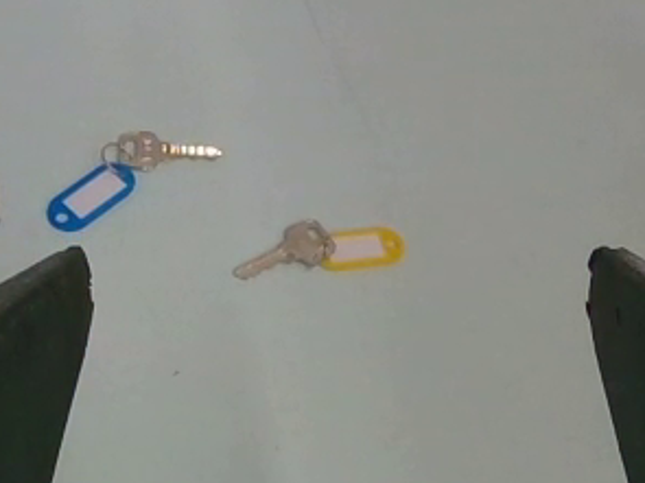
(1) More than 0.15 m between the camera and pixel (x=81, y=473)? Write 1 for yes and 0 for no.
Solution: 1
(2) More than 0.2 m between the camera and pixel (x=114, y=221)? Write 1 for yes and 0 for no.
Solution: 1
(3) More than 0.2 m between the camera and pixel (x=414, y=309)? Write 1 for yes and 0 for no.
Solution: 1
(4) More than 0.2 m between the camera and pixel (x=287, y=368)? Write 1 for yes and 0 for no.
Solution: 1
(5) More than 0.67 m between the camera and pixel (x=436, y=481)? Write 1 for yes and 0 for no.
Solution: 0
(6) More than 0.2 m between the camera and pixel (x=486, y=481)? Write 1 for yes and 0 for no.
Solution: 1
